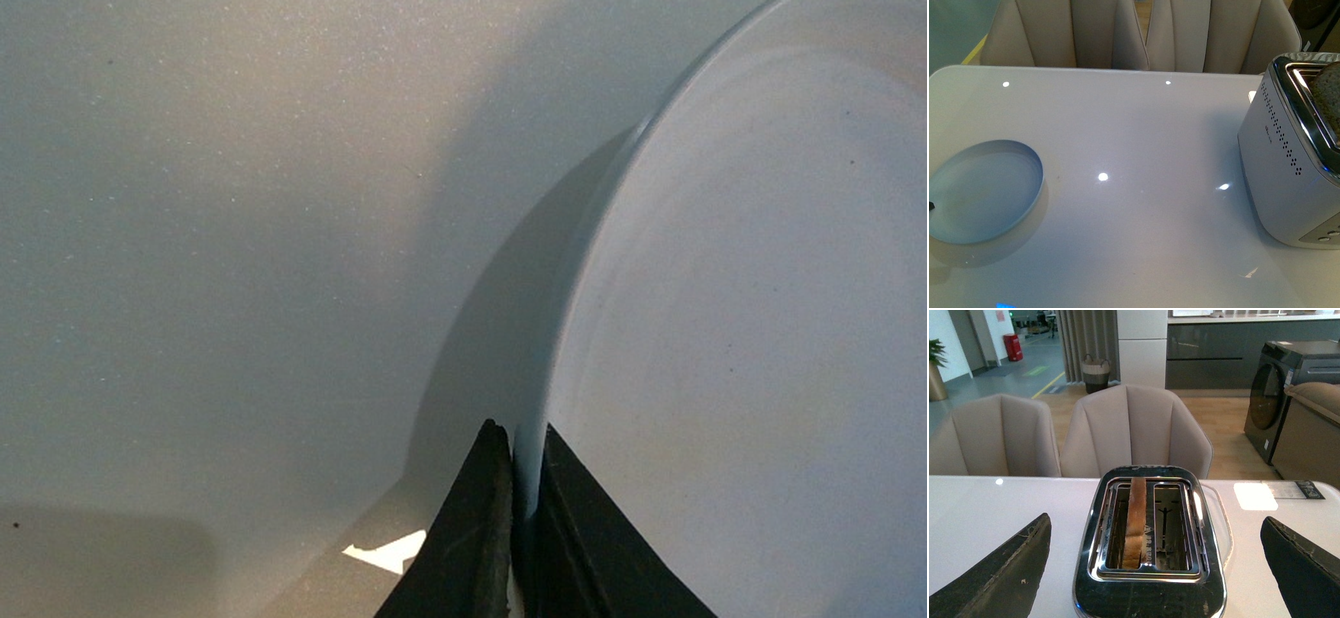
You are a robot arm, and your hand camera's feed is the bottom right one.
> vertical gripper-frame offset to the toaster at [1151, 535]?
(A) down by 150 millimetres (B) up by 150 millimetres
(A) down by 150 millimetres
